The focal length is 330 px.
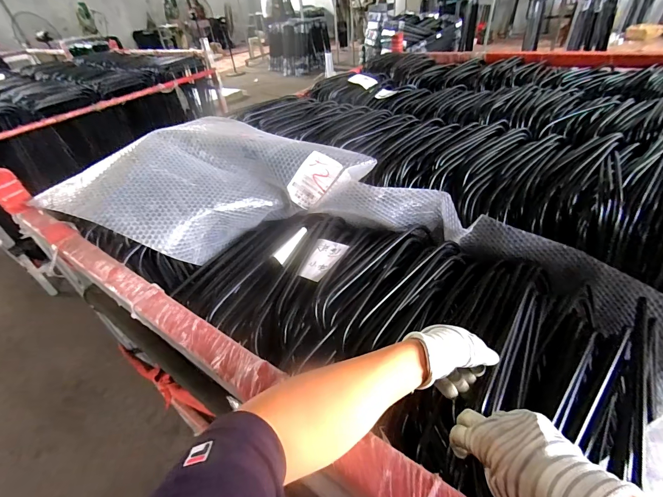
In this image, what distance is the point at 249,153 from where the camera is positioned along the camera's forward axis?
70.8 centimetres

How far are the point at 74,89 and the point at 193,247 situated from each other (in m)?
1.987

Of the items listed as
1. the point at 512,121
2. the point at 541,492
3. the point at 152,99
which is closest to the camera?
the point at 541,492

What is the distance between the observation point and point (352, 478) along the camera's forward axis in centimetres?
27.0

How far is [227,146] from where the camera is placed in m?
0.728

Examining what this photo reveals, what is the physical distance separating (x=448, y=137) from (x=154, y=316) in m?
0.775

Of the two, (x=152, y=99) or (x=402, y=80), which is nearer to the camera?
(x=402, y=80)

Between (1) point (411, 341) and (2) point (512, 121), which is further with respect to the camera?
(2) point (512, 121)

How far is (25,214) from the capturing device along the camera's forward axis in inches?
27.31

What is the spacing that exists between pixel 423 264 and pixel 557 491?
42.1 centimetres

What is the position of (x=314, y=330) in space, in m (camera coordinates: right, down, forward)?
(-0.027, 0.131, 0.528)

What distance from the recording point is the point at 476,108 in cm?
101.8

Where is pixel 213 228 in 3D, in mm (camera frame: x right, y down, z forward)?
(-243, -42, 684)

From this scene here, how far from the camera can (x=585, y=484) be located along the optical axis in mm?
239

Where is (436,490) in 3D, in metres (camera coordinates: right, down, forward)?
(0.081, 0.187, 0.257)

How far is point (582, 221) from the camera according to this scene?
0.608 meters

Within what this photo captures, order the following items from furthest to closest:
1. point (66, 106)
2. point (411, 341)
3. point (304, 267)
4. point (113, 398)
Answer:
point (66, 106)
point (113, 398)
point (304, 267)
point (411, 341)

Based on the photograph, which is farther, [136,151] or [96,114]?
[96,114]

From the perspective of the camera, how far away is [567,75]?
1276mm

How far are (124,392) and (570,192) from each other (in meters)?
1.830

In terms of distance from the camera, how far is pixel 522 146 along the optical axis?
82.4 cm

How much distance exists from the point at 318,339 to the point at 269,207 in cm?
33.0

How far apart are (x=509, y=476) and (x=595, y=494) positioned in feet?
0.196
